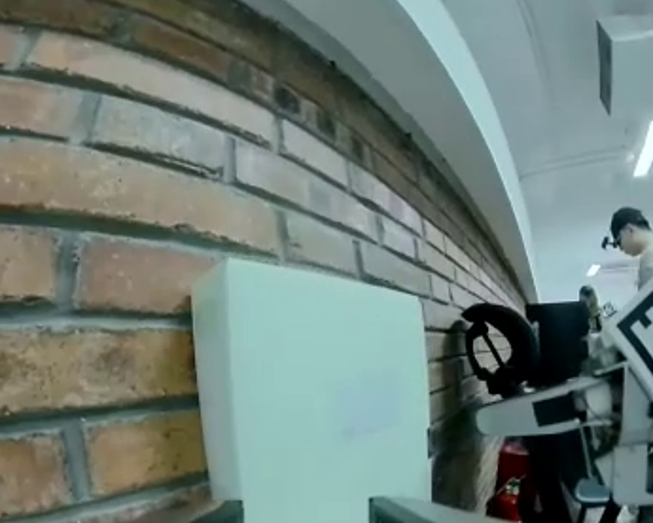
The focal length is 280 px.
Operator: Which sits further from the lens, the spot at pixel (x=205, y=180) or the spot at pixel (x=207, y=323)?
Robot: The spot at pixel (x=205, y=180) sits farther back.
Operator: Which sits further from the lens, the spot at pixel (x=457, y=429) or the spot at pixel (x=523, y=423)?
Robot: The spot at pixel (x=457, y=429) sits farther back.
Operator: Which sits further from the lens, the spot at pixel (x=468, y=260) or the spot at pixel (x=182, y=366)?
Robot: The spot at pixel (x=468, y=260) sits farther back.
Operator: What's the distance to the spot at pixel (x=432, y=309) from the camera position? I need it in centimeters.
Robot: Close to 52.4 cm.
Operator: Distance between the spot at pixel (x=523, y=423) and the spot at pixel (x=432, y=309) please
I need it in centimeters.
Robot: About 36.8 cm, straight-line.
